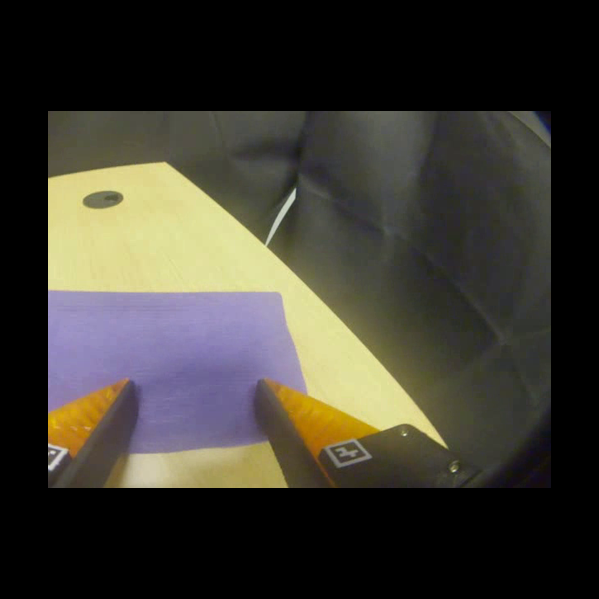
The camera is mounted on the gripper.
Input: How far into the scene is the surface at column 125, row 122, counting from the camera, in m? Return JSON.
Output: {"value_m": 0.268}
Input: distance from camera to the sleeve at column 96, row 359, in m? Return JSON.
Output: {"value_m": 0.121}
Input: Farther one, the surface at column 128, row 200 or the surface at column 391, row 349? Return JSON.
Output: {"value": "surface at column 391, row 349"}
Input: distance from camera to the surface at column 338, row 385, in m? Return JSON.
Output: {"value_m": 0.187}
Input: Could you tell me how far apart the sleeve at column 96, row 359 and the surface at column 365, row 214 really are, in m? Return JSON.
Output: {"value_m": 0.474}
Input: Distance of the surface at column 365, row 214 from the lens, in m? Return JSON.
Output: {"value_m": 0.462}
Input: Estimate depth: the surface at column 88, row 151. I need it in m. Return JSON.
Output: {"value_m": 0.261}
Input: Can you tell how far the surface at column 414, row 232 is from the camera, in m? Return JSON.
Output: {"value_m": 0.428}
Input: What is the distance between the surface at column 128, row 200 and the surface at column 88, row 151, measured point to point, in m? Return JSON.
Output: {"value_m": 0.176}
